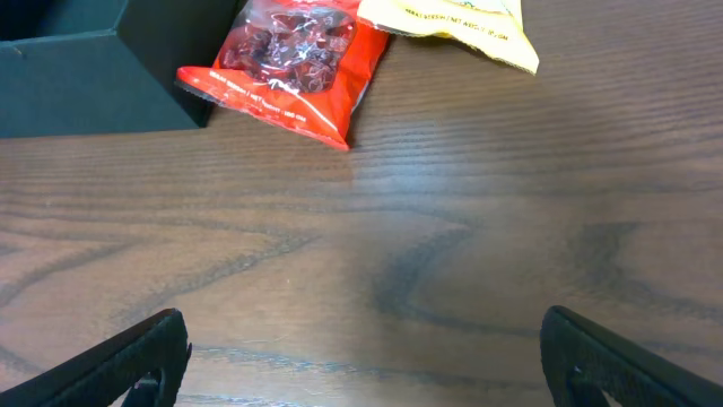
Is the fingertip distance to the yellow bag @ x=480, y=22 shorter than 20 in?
yes
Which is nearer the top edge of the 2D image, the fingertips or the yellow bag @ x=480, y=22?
the yellow bag @ x=480, y=22
